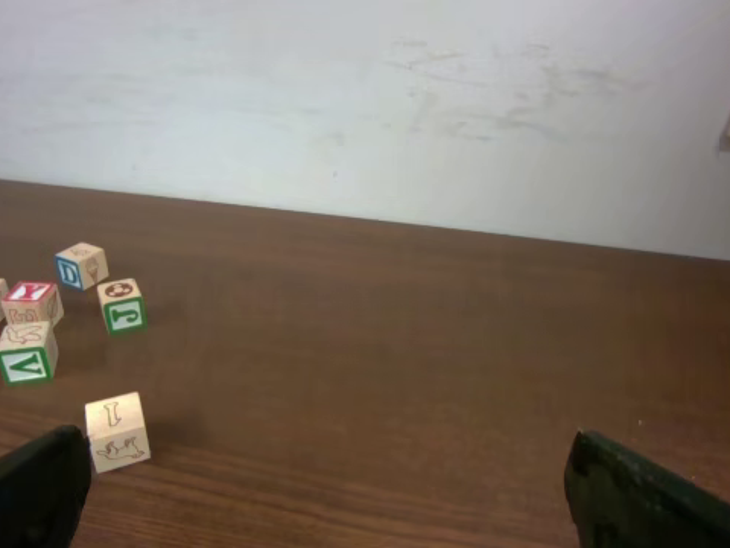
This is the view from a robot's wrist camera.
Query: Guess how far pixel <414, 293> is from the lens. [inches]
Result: 19.6 inches
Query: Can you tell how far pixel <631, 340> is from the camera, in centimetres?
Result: 46.4 centimetres
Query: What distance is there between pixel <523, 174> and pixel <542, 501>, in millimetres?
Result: 409 millimetres
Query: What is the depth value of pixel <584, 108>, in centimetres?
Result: 56.8 centimetres
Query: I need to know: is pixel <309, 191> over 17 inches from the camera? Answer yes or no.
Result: yes
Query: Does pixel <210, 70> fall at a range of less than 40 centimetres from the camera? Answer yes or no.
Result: no
